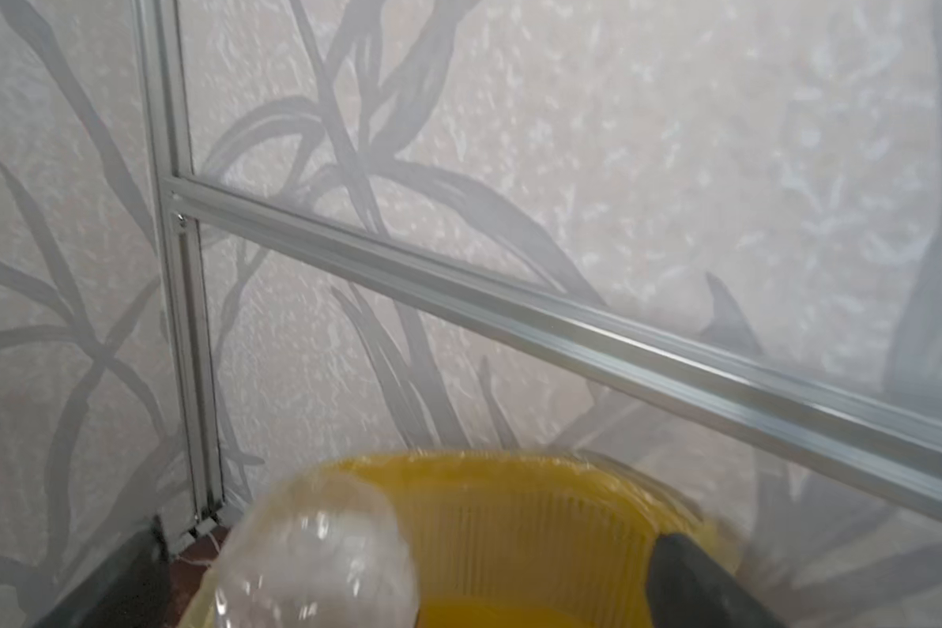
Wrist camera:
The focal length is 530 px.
gap fingertips the yellow ribbed bin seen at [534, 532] (centimetres) = 27.5
